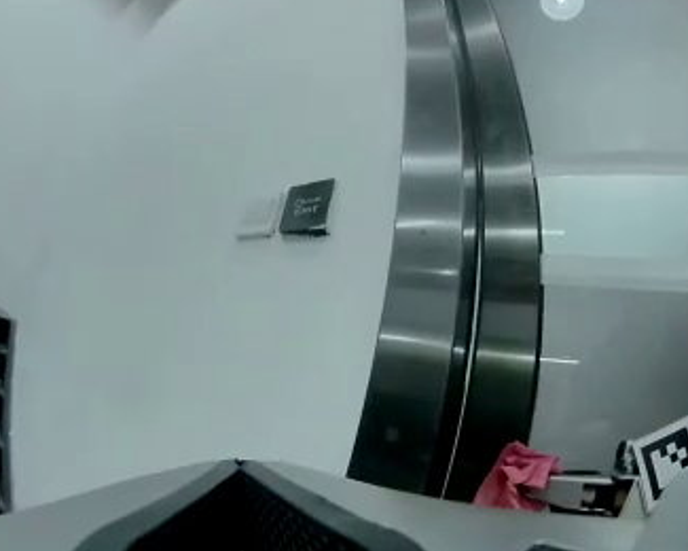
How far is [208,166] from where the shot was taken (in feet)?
2.291

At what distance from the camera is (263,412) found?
15.55 inches

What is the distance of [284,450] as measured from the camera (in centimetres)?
36.1

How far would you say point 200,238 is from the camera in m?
0.604

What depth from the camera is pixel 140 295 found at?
62.2 cm

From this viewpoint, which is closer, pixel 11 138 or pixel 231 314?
pixel 231 314

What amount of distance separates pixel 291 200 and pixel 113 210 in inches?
30.44

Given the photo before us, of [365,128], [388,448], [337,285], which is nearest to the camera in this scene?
[388,448]

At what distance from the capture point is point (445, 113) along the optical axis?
0.416 metres

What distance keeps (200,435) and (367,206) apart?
42.1cm

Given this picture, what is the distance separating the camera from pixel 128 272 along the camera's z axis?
686 millimetres

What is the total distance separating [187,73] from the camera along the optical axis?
1.079 m

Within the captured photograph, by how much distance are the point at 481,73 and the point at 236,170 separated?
0.482 m

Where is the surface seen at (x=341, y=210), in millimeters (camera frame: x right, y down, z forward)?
(-1, -95, 477)

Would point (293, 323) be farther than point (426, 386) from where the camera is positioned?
Yes

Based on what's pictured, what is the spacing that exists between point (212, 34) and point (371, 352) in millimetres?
1504

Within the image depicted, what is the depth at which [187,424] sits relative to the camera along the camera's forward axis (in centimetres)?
43.0

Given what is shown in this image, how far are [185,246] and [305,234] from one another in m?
0.303

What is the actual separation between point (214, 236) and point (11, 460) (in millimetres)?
1212

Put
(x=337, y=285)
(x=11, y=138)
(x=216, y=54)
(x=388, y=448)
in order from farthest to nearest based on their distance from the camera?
(x=11, y=138) > (x=216, y=54) > (x=337, y=285) > (x=388, y=448)

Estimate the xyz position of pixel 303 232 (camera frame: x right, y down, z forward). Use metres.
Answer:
(-0.059, -0.066, 0.480)

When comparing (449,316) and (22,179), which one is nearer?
(449,316)

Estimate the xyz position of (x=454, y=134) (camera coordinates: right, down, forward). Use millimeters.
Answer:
(143, -174, 398)
